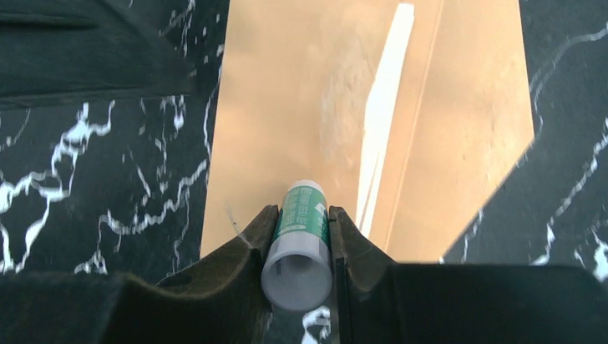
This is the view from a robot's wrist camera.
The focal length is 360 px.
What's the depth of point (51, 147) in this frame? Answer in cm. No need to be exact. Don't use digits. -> Twenty-three centimetres
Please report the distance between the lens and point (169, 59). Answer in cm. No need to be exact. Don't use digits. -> Thirteen centimetres
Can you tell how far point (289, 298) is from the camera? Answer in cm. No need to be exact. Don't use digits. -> Ten centimetres
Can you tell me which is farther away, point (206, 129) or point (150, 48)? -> Point (206, 129)
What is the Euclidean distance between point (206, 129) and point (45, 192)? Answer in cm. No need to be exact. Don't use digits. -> Twelve centimetres
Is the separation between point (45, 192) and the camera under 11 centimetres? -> Nope
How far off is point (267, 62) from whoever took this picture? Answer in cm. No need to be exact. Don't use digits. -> Twenty centimetres
